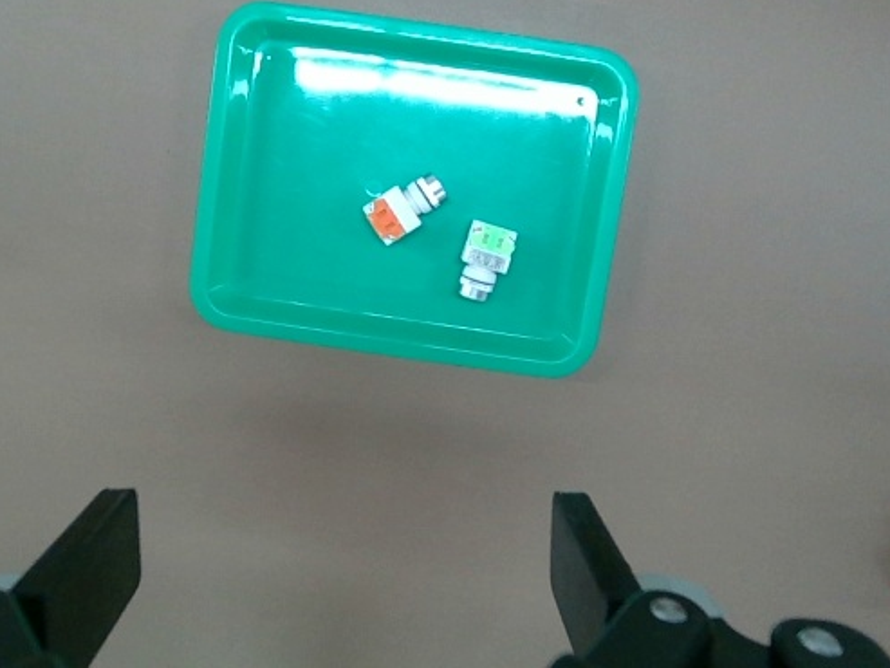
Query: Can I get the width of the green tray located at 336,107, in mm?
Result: 329 mm.
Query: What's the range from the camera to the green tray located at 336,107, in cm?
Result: 57.7 cm.
